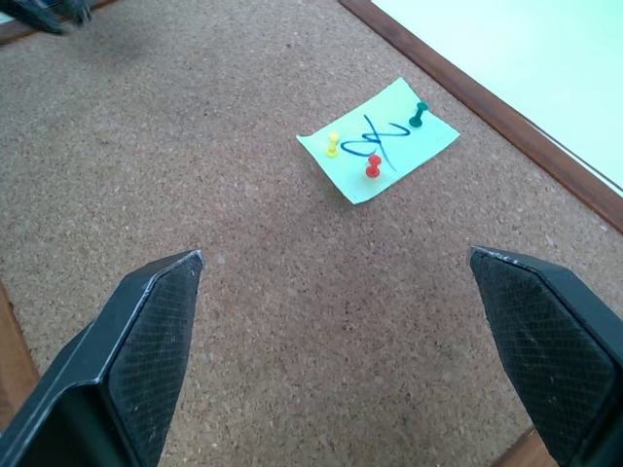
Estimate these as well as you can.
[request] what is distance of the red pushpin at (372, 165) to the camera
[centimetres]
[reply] 20.8 cm
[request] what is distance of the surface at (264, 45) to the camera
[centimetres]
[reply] 26.2 cm
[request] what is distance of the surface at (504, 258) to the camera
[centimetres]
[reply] 8.6 cm
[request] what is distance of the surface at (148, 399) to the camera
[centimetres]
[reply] 6.6 cm
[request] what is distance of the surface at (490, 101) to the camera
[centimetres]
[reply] 23.4 cm
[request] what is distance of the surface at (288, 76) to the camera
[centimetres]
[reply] 24.8 cm
